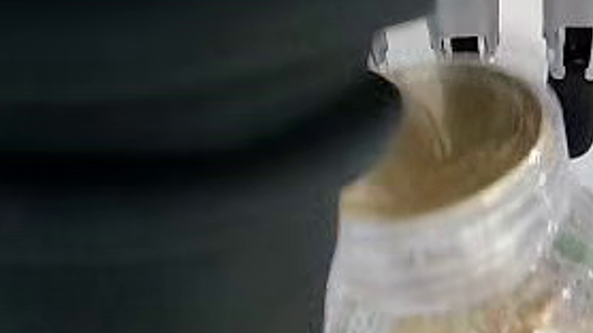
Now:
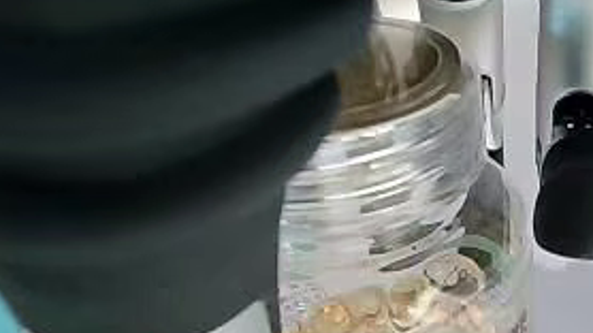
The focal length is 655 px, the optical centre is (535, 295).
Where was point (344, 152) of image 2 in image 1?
moved
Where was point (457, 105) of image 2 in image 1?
moved
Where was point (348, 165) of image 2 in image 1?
moved
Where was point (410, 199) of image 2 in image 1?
moved
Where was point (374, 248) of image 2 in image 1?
moved
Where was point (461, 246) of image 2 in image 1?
moved
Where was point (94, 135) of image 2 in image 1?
on the gripper
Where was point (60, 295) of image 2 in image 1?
on the gripper
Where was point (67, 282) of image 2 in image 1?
on the gripper
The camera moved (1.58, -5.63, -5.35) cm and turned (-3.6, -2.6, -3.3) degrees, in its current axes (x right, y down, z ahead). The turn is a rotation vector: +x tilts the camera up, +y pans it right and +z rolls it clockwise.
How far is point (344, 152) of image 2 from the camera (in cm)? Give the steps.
Same point in image 1: it moved, so can't triangulate
Estimated depth ≈ 8.7 cm
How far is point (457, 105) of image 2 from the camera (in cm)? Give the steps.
Same point in image 1: it moved, so can't triangulate
Estimated depth ≈ 9.6 cm
